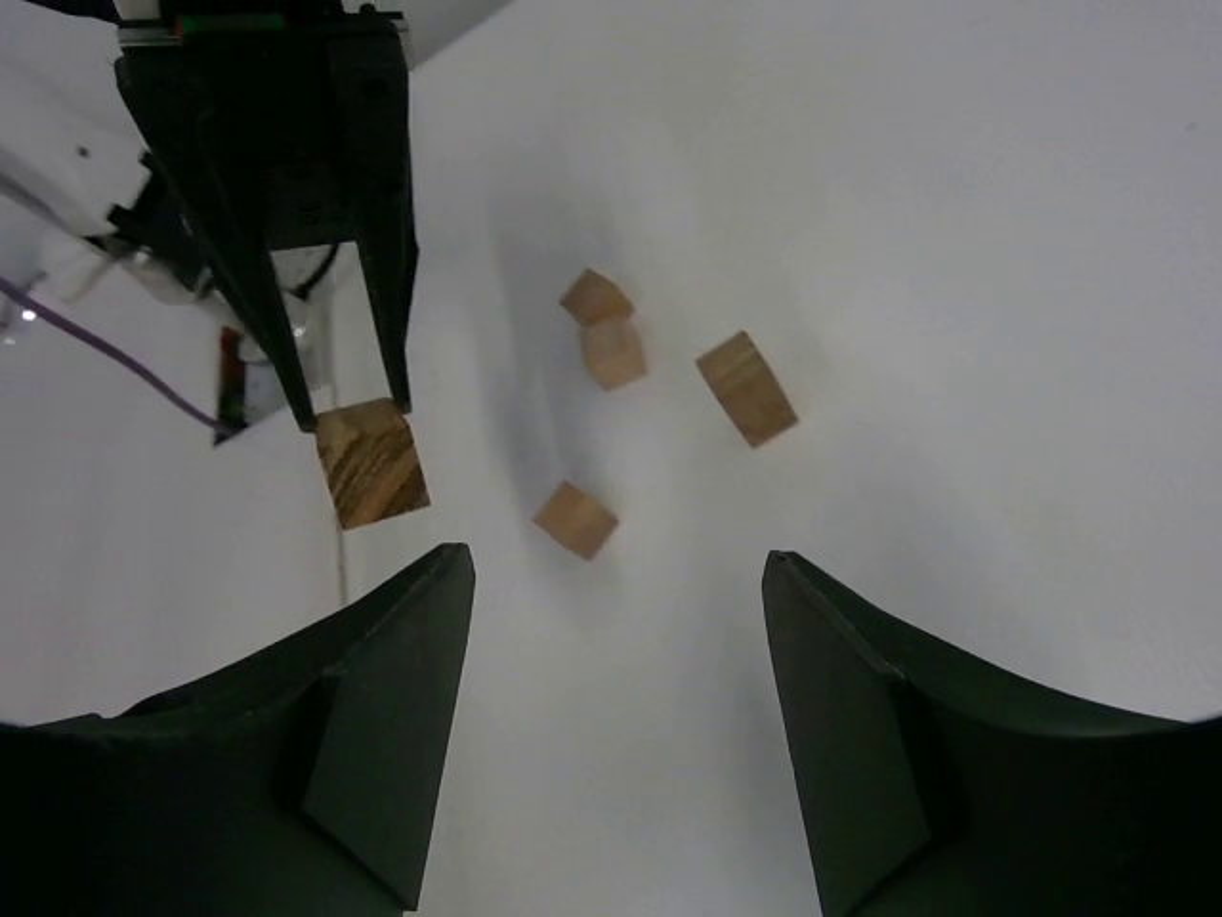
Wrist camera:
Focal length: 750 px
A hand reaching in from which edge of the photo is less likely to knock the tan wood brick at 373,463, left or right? right
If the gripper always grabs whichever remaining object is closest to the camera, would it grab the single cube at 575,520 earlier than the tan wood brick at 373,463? no
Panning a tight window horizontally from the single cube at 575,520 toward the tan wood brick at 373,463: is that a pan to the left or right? left
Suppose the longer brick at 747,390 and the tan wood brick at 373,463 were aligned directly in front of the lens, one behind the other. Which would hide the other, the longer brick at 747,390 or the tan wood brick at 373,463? the tan wood brick
